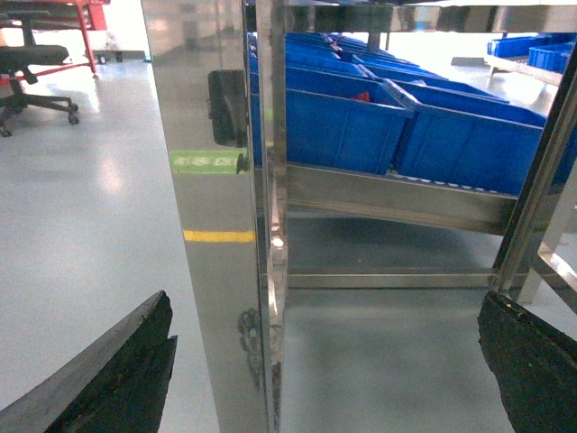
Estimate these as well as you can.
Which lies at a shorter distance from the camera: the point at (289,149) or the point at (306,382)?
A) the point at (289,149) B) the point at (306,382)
B)
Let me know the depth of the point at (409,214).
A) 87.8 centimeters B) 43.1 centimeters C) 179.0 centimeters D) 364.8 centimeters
A)
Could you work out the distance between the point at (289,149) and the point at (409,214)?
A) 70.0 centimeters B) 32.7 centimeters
B)
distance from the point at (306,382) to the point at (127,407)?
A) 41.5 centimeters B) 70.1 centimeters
B)
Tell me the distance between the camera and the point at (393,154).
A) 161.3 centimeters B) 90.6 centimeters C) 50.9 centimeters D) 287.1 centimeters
B)
